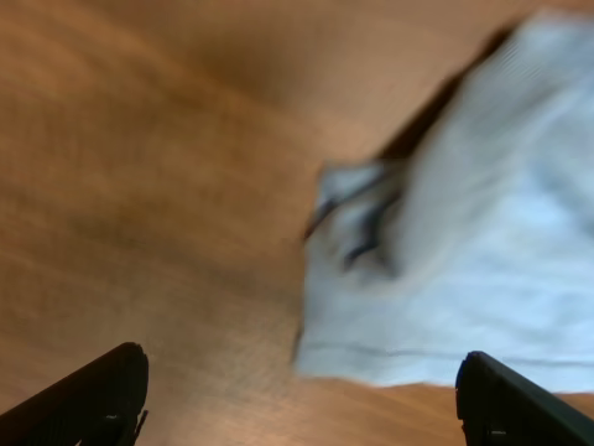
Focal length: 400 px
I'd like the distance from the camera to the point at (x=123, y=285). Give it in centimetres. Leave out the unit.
16.6

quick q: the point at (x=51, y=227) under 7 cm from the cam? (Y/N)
N

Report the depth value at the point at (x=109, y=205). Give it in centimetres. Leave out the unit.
15.8

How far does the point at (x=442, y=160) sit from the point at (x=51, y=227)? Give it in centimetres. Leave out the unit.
15.7

